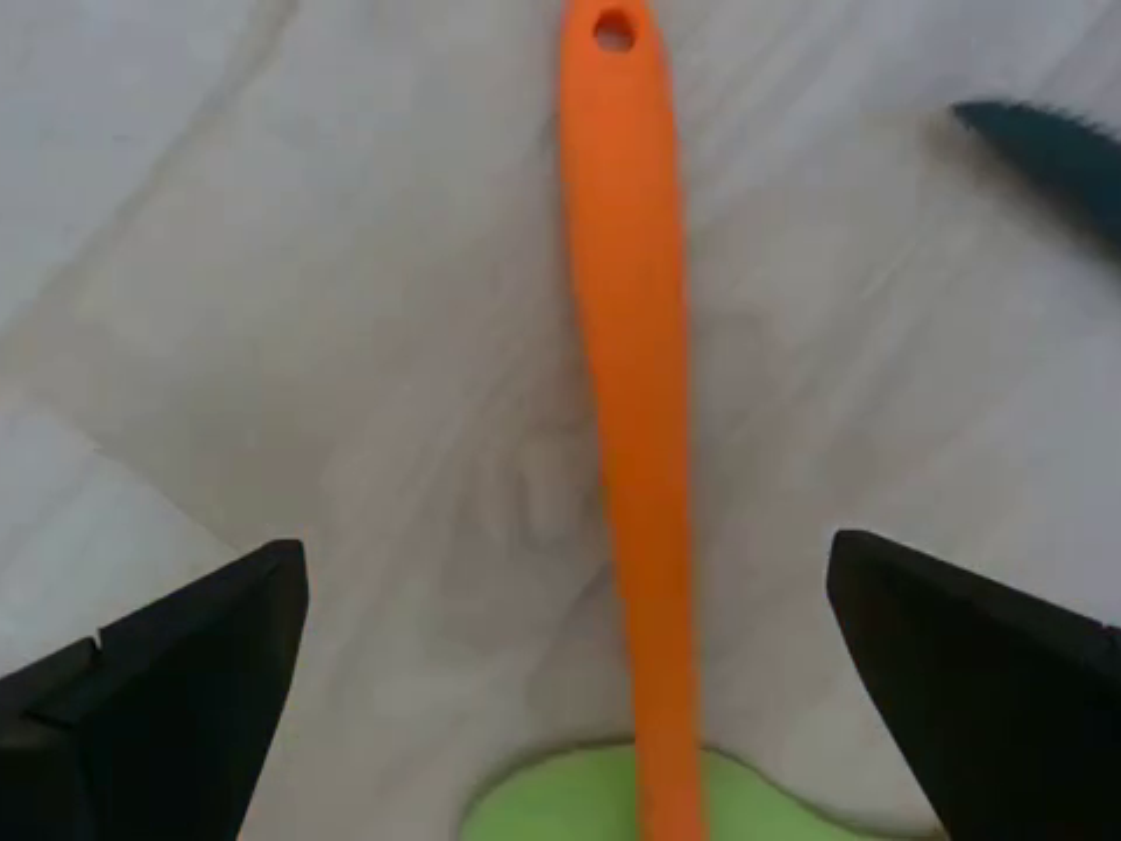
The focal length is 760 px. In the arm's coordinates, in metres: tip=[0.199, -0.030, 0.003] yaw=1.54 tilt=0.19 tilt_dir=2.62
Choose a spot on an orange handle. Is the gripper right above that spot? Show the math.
Orange handle: at (638, 400)
Going straight down, the gripper lands at: (544, 525)
Offset right in the picture ≈ 0.013 m
Offset up in the picture ≈ 0.021 m
Picture right, in the arm's axes = (cos(yaw), sin(yaw)) = (cos(1.54), sin(1.54)) = (0.031, 1.000)
Picture up, in the arm's axes = (-sin(yaw), cos(yaw)) = (-1.000, 0.031)
Move = offset right · picture right + offset up · picture up = 0.013 · (0.031, 1.000) + 0.021 · (-1.000, 0.031) = (-0.021, 0.014) m
Target = tip + move = (0.199, -0.030) + (-0.021, 0.014) = (0.178, -0.016) m
Length of the move = √((-0.021)² + 0.014²) = 0.025 m
Lined up (within 0.02 m)? 0.025 ≥ 0.02, so no
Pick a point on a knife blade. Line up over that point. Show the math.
Knife blade: at (1108, 174)
Going straight down, the gripper lands at: (544, 525)
Offset right in the picture ≈ 0.087 m
Offset up in the picture ≈ 0.056 m
Picture right, in the arm's axes = (cos(yaw), sin(yaw)) = (cos(1.54), sin(1.54)) = (0.031, 1.000)
Picture up, in the arm's axes = (-sin(yaw), cos(yaw)) = (-1.000, 0.031)
Move = offset right · picture right + offset up · picture up = 0.087 · (0.031, 1.000) + 0.056 · (-1.000, 0.031) = (-0.053, 0.089) m
Target = tip + move = (0.199, -0.030) + (-0.053, 0.089) = (0.146, 0.059) m
Length of the move = √((-0.053)² + 0.089²) = 0.104 m
Lined up already (within 0.02 m)? 0.104 ≥ 0.02, so no
